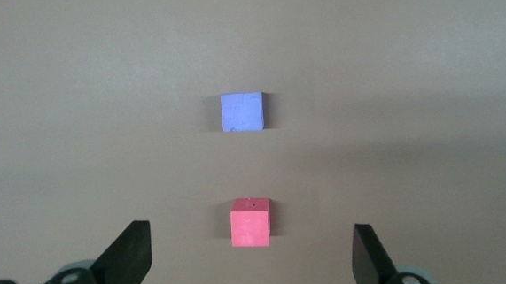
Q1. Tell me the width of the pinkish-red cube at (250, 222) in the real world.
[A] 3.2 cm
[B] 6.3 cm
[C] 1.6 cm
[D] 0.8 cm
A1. [B]

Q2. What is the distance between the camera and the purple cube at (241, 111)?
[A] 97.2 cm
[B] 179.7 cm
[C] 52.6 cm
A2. [C]

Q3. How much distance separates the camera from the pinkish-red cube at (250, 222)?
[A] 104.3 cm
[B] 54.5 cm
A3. [B]

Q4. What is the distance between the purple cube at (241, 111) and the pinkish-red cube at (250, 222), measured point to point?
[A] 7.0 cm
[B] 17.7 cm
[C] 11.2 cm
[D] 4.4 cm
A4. [B]

